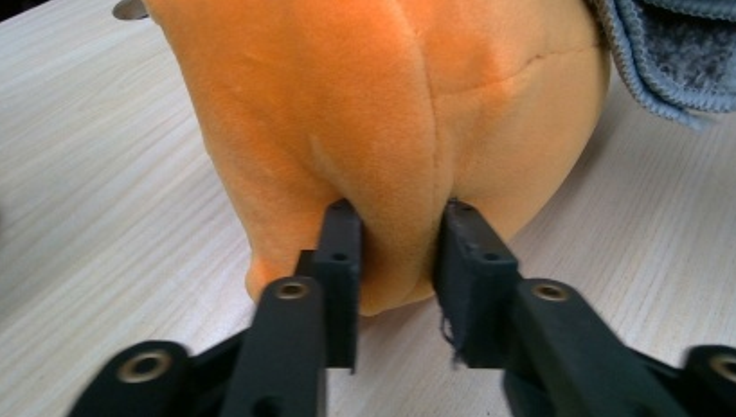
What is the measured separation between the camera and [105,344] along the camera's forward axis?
14.4 cm

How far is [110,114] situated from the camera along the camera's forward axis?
0.226 metres

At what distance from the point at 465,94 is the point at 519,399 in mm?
70

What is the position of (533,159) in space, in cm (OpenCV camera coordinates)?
(4.6, -1.4, 10.8)

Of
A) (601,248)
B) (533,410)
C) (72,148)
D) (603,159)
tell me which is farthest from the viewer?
(72,148)

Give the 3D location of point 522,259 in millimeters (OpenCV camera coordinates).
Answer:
(61, 20, 153)

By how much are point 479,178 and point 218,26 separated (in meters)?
0.068

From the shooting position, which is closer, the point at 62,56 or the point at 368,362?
the point at 368,362

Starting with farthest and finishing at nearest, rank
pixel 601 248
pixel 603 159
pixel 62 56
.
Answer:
pixel 62 56 > pixel 603 159 > pixel 601 248

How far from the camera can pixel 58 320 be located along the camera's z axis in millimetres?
150

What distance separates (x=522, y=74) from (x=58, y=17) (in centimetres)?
36.9

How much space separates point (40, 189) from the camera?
0.193 metres

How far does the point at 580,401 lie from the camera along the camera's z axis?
0.048 metres

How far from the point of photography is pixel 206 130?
94 mm

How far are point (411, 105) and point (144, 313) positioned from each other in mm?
135

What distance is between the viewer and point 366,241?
95 millimetres

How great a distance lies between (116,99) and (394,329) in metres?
0.217

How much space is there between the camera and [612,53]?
0.130 meters

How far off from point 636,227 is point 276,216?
0.144 meters

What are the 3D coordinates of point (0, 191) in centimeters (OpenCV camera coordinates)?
(-18.5, -0.9, 19.5)

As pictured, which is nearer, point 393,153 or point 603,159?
point 393,153

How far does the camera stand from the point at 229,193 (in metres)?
0.106

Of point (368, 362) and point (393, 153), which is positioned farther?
point (368, 362)
